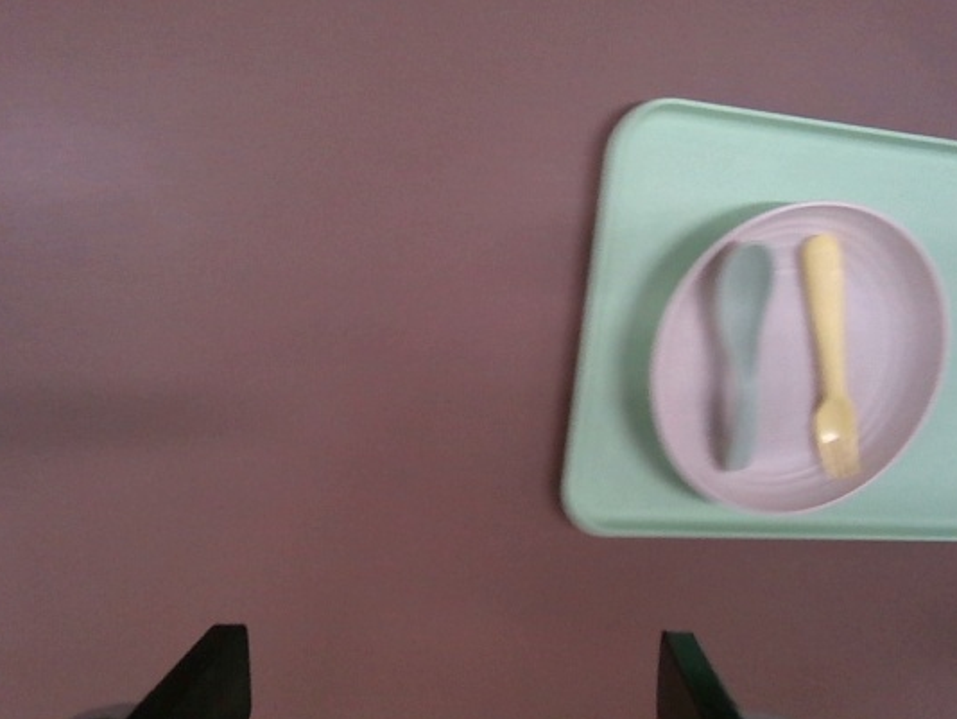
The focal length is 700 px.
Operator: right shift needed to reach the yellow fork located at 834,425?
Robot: yes
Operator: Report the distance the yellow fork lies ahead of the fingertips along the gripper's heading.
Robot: Something like 29.1 centimeters.
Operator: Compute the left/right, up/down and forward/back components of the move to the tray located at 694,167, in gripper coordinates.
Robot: The gripper should go 12.4 centimeters right, 18.0 centimeters up and 25.6 centimeters forward.
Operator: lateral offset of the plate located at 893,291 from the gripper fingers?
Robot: Close to 26.5 centimeters right.
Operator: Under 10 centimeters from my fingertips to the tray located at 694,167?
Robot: no
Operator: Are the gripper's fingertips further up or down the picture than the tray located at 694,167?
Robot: In the picture, the gripper's fingertips appear further down.
